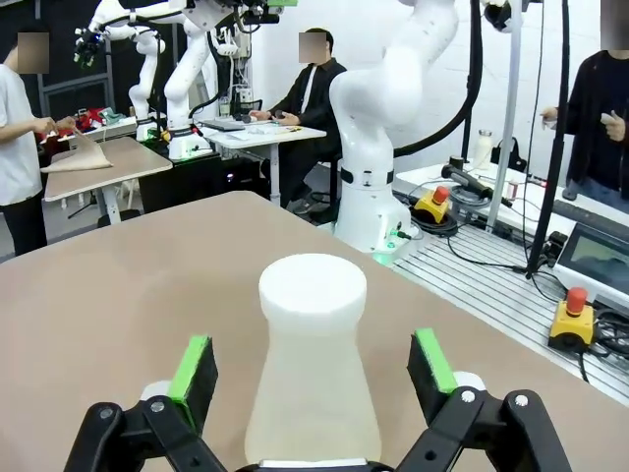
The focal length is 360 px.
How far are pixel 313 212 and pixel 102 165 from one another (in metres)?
1.752

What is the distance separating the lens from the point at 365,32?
112.06 inches

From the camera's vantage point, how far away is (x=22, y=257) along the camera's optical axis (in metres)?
0.525

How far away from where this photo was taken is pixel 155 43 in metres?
1.814

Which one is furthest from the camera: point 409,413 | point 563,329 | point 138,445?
point 563,329

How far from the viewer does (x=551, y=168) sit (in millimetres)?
534

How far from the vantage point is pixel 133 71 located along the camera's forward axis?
3.900 m

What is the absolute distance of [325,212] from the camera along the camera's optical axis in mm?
2861

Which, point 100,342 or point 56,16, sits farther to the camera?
point 56,16

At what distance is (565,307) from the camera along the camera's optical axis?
0.512 metres

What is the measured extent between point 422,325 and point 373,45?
122.12 inches

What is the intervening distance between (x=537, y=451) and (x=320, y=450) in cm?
14.4

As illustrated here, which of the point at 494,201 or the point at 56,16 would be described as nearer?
the point at 494,201

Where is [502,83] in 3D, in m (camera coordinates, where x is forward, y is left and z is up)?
(2.021, -1.295, 1.088)

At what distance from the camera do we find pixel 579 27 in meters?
1.438

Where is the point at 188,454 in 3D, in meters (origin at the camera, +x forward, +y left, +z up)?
(0.077, 0.032, -0.055)

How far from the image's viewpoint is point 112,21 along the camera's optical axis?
4.016 feet

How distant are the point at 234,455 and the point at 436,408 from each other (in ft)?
0.684

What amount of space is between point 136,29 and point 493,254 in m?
2.126

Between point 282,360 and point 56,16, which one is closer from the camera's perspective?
point 282,360

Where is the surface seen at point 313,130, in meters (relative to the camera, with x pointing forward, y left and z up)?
(2.101, 0.002, 0.683)

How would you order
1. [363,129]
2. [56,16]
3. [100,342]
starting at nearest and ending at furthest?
[100,342] < [363,129] < [56,16]

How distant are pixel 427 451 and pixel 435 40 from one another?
756 millimetres
